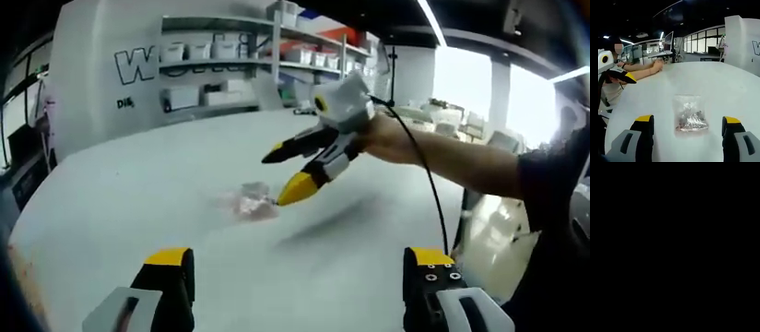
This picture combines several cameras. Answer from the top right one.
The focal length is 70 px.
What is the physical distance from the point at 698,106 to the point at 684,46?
5.639m

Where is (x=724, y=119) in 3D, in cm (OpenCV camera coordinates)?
(6.8, 5.8, 8.1)

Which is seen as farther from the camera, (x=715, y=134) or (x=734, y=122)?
(x=715, y=134)

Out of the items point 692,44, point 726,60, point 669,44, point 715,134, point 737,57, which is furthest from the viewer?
point 692,44

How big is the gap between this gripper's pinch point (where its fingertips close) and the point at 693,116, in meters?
0.051

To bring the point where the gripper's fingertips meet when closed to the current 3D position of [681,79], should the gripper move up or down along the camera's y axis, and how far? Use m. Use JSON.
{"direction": "up", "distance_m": 0.069}

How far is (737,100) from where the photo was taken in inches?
7.59

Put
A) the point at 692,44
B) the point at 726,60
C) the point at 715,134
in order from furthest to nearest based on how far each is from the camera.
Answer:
the point at 692,44 → the point at 726,60 → the point at 715,134

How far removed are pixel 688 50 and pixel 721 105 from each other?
5.432 metres

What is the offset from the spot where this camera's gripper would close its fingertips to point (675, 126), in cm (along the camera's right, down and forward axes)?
(-3.4, 4.4, 1.9)

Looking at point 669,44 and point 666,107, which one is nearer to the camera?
point 666,107

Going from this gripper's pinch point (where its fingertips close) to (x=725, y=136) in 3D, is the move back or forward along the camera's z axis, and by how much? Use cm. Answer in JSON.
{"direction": "back", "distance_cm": 7.6}

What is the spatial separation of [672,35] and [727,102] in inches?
28.25

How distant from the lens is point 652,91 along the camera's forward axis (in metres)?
0.290

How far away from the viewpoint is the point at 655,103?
0.727 ft

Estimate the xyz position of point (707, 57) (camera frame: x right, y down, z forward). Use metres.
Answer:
(0.991, -0.834, 2.262)

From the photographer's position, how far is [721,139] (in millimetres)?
92

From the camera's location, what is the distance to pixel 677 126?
5.60 inches

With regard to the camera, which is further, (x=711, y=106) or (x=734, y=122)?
(x=711, y=106)

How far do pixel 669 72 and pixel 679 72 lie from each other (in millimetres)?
75

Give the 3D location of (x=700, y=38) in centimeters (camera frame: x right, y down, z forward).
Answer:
(131.4, -273.3, 383.7)

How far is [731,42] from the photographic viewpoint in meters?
1.651

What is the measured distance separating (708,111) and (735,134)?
14.1cm

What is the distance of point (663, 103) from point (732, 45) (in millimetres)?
2649

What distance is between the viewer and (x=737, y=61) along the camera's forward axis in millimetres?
1671

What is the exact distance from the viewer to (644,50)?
10.369ft

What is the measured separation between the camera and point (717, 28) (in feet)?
8.201
